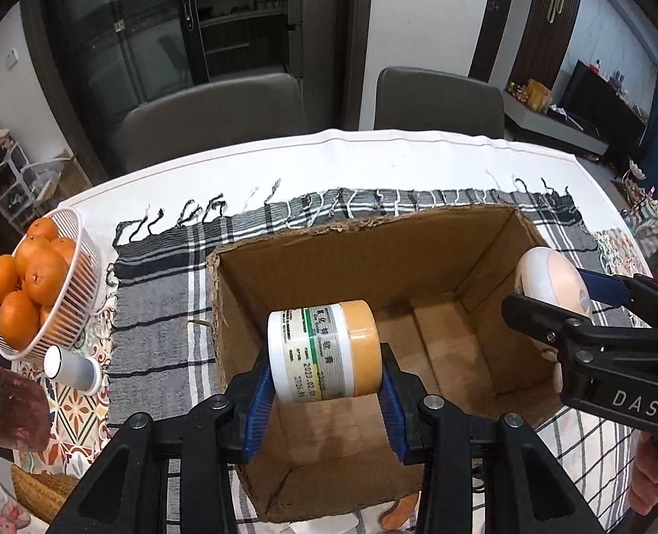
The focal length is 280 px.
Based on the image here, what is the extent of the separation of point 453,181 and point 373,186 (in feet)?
0.48

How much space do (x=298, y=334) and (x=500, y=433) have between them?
0.244ft

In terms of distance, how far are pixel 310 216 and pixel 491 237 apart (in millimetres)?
227

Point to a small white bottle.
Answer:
[70,369]

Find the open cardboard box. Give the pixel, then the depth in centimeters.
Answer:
(374, 249), 18.8 centimeters

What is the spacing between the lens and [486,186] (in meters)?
0.42

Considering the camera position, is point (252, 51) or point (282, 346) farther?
point (252, 51)

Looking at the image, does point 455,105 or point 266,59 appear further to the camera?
point 266,59

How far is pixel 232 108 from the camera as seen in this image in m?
0.42

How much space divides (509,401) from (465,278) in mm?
139

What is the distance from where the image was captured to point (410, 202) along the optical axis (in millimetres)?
382

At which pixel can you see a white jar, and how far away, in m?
(324, 351), 0.090 m

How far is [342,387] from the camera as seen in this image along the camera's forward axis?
9.1 cm

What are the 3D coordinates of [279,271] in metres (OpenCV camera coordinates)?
(-0.033, 0.003, 0.180)

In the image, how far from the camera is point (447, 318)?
280 millimetres

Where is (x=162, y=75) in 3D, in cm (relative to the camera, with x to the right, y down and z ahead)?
(-79.0, -93.5, 91.1)

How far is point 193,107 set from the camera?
405 millimetres

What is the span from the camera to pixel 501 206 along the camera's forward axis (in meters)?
0.18

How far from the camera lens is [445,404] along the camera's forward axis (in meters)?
0.07

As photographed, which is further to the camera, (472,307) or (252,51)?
(252,51)
